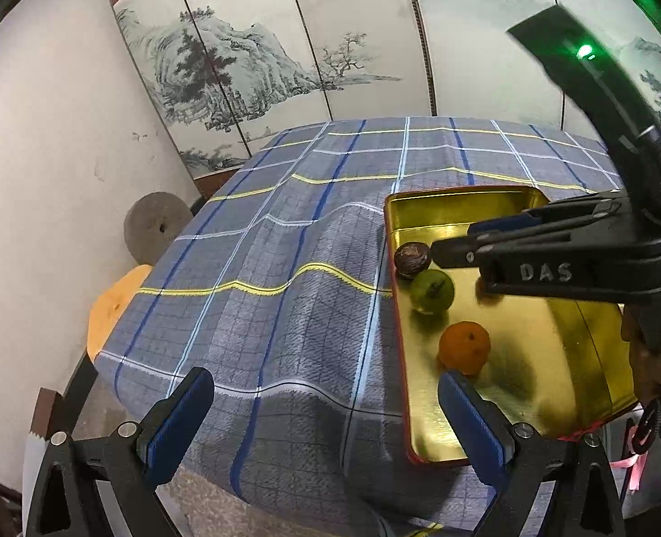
Measured from the camera, the spot at pixel (271, 53) is 95.2 cm away.
Taking depth into account, the spot at pixel (161, 92) and the spot at pixel (562, 249) are 180.6 cm apart.
Along the camera's viewing axis, the spot at pixel (548, 348) is 16.7 cm out.
From the viewpoint of this photo, the spot at pixel (161, 92) is 114.7 cm away.
The depth of the spot at pixel (344, 265) is 25.4 cm.
Between the spot at pixel (124, 304) and the spot at pixel (460, 474), the lens is nearest to the spot at pixel (460, 474).
